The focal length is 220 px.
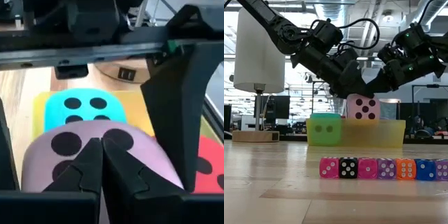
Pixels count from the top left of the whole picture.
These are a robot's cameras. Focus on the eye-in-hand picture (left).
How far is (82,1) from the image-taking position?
0.093 meters

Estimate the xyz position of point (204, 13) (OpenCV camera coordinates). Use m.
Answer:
(0.046, -0.050, 0.121)

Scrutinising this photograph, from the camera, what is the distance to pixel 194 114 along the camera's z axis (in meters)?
0.126

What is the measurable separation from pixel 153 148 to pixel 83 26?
0.251 feet

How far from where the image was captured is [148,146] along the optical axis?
0.132m

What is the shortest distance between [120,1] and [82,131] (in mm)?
71

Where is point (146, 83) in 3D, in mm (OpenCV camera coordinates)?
(23, -20, 160)

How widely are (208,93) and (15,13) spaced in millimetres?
1767

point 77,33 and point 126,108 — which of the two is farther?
point 126,108

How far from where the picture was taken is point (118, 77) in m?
0.397

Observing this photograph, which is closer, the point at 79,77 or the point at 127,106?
the point at 79,77

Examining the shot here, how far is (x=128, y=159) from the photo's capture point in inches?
3.21

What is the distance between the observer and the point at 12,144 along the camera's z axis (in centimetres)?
26.7

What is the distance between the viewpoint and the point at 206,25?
121mm

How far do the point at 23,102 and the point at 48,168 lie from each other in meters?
0.241

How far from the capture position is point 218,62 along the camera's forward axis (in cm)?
12.6
